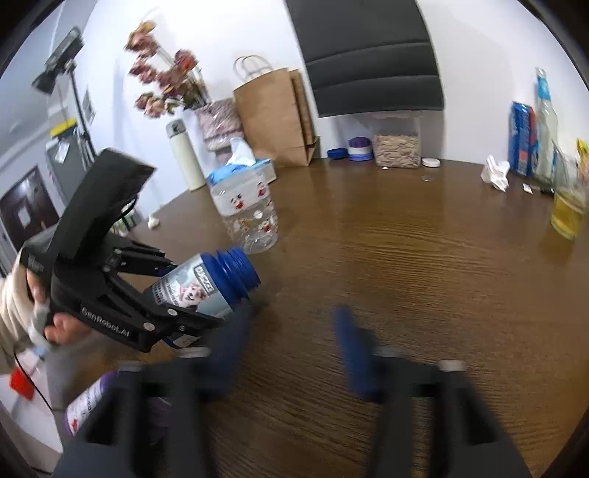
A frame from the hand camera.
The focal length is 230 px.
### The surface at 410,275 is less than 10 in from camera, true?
yes

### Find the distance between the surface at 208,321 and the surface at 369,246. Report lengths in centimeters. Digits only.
17.8

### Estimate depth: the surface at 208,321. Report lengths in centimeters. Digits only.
15.4

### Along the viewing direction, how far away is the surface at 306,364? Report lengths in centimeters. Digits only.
15.0

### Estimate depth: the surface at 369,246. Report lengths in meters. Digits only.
0.237

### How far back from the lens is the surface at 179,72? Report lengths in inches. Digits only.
15.8

